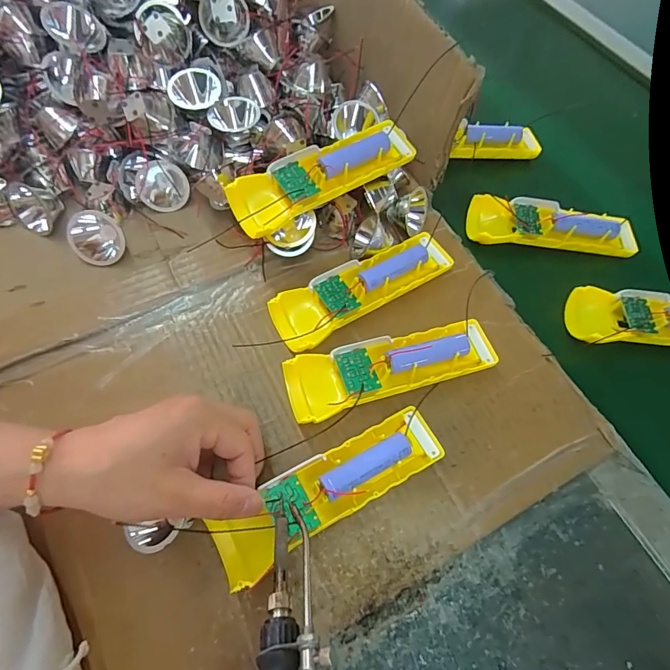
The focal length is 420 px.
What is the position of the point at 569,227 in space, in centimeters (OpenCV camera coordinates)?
(20.7, -9.5, 36.9)

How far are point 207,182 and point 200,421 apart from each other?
19.7 cm

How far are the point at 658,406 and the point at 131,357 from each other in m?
0.598

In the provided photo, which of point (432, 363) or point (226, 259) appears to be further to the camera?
point (226, 259)

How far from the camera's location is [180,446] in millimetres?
229

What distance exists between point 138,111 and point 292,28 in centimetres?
17.8

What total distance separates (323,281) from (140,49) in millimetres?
246

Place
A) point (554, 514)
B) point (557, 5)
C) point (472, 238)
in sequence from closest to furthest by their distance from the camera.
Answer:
1. point (554, 514)
2. point (472, 238)
3. point (557, 5)

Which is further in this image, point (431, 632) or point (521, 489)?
point (521, 489)

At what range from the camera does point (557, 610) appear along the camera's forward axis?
26.6cm

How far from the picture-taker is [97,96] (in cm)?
32.2

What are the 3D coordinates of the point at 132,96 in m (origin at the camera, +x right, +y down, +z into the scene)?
(-0.158, -0.185, 0.327)

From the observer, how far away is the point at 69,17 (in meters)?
0.322

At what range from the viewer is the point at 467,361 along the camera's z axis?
322 millimetres

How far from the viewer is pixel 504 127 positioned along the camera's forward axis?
0.424 metres

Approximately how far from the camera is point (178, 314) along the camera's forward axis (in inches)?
13.41

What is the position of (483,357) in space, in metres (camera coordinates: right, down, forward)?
(0.114, 0.017, 0.321)

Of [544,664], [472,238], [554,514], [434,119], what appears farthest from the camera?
[472,238]

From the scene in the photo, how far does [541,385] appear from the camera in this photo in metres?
0.325

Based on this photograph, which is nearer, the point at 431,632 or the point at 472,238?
the point at 431,632

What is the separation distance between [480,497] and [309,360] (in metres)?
0.153

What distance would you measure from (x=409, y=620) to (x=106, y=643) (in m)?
0.185

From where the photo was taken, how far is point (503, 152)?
429mm
